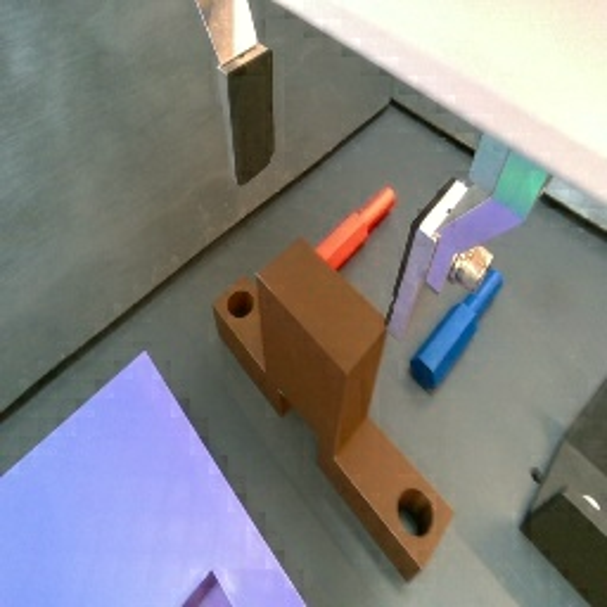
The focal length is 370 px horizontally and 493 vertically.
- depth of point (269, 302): 185 mm.
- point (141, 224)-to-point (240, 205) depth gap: 45 mm.
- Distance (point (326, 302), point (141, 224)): 187 mm.
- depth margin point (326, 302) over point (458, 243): 64 mm.
